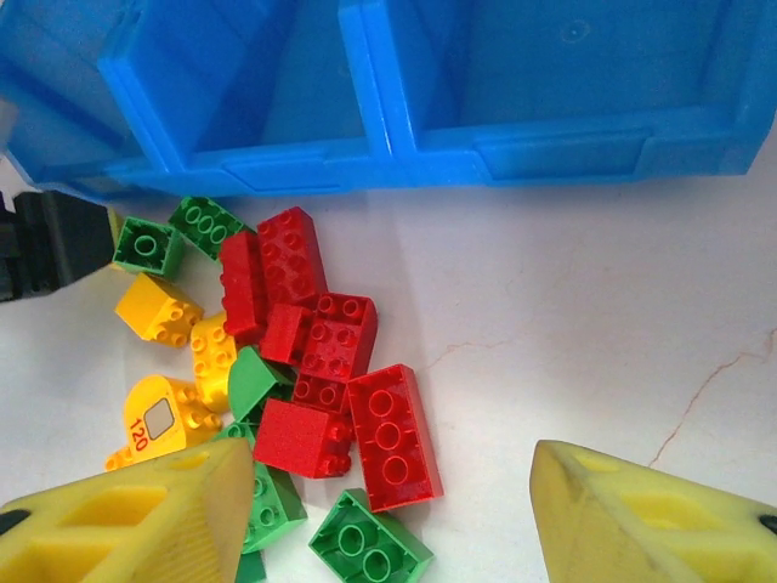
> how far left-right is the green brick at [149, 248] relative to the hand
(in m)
Approximately 0.171 metres left.
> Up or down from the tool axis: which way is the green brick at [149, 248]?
Go down.
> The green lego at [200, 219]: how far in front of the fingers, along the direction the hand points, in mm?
Estimated 243 millimetres.
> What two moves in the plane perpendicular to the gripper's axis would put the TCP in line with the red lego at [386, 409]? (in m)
It's 0.002 metres left and 0.086 metres down.
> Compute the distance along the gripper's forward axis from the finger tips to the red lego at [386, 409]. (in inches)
Roughly 4.6 inches.
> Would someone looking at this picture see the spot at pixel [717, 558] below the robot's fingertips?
Yes.
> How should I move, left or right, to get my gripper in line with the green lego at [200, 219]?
Should be left.
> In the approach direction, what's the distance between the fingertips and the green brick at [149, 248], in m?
Still 0.243 metres.
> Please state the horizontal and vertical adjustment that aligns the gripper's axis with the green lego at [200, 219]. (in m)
Move 0.131 metres left and 0.030 metres down.
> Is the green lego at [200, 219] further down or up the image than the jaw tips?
In the image, the green lego at [200, 219] appears further up.
